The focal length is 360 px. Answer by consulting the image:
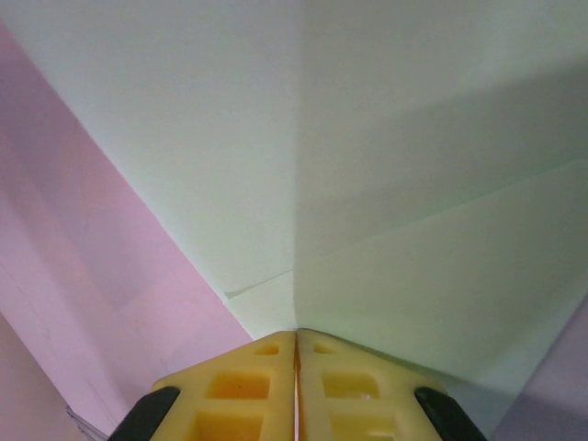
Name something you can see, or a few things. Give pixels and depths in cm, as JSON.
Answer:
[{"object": "paper", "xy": [367, 185], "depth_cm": 6.3}]

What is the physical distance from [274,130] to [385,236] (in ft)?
0.096

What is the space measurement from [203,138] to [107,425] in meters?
0.406

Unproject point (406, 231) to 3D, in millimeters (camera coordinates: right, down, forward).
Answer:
(20, 2, 63)

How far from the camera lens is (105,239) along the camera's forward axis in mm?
145

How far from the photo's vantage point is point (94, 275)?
0.571 feet

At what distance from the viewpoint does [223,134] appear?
78 millimetres

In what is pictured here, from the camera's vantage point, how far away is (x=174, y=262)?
0.120 metres

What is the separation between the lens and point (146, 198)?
0.110m

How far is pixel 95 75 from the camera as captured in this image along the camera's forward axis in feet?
0.313

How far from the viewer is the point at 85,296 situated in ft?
0.653

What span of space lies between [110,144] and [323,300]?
78mm

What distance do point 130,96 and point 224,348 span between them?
0.285ft

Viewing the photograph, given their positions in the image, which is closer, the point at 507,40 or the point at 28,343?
the point at 507,40

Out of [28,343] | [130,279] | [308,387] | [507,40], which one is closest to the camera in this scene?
[507,40]

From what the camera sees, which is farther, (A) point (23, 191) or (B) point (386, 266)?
(A) point (23, 191)

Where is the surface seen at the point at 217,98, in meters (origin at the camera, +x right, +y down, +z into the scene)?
(-0.015, -0.025, 0.074)

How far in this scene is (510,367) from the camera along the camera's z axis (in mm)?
64
